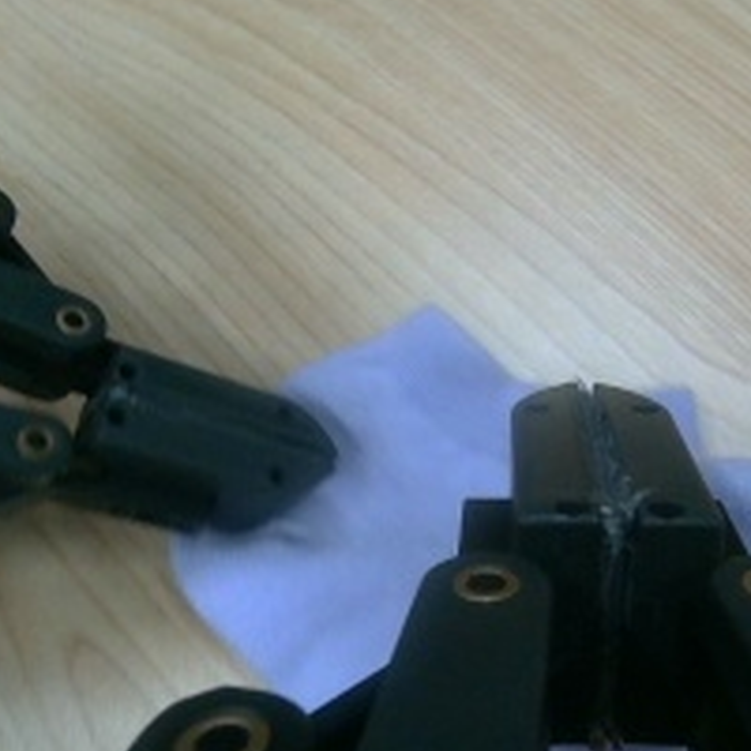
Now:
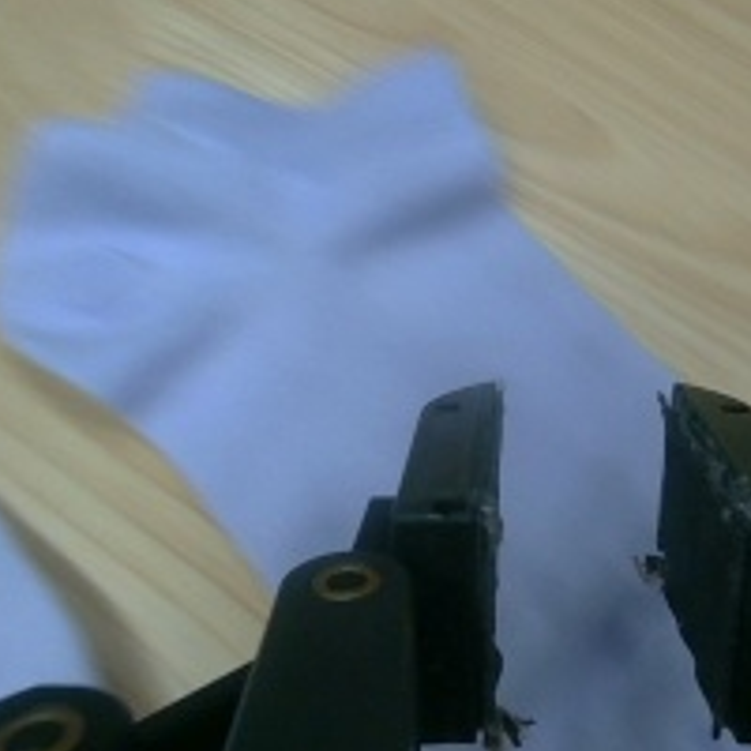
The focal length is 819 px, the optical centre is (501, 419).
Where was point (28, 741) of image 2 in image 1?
on the gripper
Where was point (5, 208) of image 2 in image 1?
out of view
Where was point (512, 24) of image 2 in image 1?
out of view
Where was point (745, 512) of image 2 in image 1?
on the gripper
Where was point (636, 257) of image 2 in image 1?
out of view
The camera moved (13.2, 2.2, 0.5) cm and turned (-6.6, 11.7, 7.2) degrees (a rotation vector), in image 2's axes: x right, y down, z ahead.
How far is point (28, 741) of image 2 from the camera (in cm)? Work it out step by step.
Match in image 1: it moves with the camera, so can't triangulate
Depth: about 5.6 cm
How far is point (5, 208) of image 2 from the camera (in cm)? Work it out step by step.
Match in image 1: out of view, so can't triangulate
Depth: about 16.1 cm
